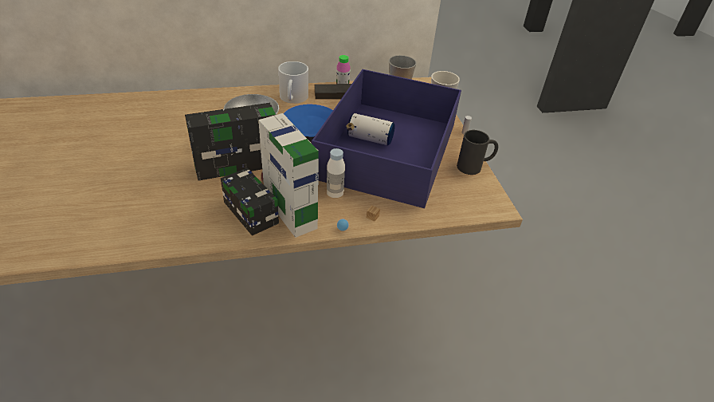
[request] The plate @ x=308, y=118: more than 3 feet from the lens or not? (yes/no)
[reply] Yes
[request] does the box @ x=250, y=201 sit closer to the lens than pixel x=346, y=145 does
(yes/no)
[reply] Yes
[request] Which is closer to the camera if you compare pixel x=408, y=200 and pixel x=115, y=299?
[reply] Pixel x=408, y=200, I think.
